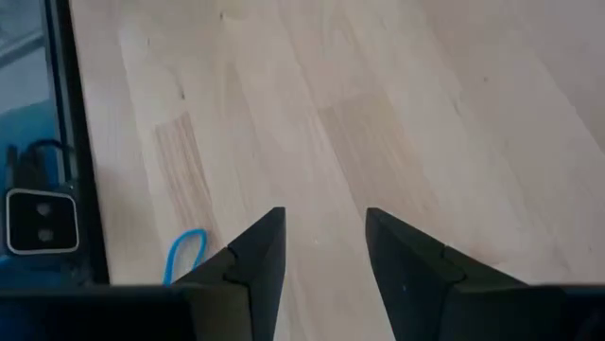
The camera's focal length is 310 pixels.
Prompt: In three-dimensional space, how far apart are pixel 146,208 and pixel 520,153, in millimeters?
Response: 253 millimeters.

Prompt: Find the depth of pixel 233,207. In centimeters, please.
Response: 21.2 centimeters.

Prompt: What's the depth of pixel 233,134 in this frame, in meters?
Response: 0.226 meters.

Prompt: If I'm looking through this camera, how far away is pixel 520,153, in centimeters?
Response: 18.0 centimeters.

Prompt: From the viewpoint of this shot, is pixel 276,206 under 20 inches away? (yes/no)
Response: Yes.

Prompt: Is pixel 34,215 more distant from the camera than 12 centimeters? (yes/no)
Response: Yes.

